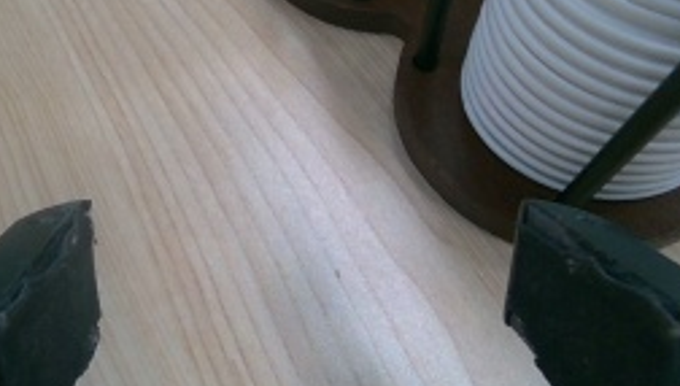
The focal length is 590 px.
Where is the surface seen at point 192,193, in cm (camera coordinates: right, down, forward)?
(-4.8, 0.0, 18.6)

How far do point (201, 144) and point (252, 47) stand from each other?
4.6 centimetres

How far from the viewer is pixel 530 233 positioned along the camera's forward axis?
0.095 meters

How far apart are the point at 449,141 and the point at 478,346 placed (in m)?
0.061

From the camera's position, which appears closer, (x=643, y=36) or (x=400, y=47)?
(x=643, y=36)

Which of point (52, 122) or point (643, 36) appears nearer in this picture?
point (643, 36)

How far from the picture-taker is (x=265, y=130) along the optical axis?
19.9 centimetres

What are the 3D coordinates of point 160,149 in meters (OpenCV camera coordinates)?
(-0.061, -0.015, 0.193)

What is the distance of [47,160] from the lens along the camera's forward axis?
0.189 m

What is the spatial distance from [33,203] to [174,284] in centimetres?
5.7

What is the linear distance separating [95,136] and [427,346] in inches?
5.05

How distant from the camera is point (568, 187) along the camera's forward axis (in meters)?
0.162

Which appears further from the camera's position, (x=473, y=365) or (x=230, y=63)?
(x=230, y=63)

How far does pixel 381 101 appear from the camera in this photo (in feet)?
0.679

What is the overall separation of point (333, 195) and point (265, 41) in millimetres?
69

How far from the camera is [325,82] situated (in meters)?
0.210

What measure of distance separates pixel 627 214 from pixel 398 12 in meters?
0.098

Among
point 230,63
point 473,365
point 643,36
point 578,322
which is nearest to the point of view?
point 578,322

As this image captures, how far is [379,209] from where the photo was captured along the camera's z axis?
0.186 meters

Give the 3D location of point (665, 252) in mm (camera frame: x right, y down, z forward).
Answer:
(93, 17, 184)

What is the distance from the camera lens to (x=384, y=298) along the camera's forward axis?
0.565 ft

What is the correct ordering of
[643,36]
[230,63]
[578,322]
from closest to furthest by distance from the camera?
[578,322]
[643,36]
[230,63]

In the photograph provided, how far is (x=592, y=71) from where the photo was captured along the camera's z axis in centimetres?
14.1
